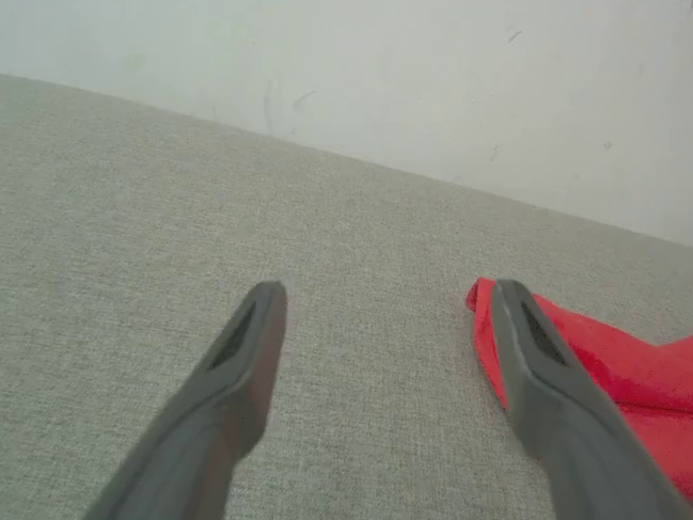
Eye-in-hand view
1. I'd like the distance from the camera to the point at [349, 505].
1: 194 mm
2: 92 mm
1
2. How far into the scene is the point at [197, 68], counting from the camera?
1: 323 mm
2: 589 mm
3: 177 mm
2
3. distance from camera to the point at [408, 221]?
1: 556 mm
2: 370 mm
2
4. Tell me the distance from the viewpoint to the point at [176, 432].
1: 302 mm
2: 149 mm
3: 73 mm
3
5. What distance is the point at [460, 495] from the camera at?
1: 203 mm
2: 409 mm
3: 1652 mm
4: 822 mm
1
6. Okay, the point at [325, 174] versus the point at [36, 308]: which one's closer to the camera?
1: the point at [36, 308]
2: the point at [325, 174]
1
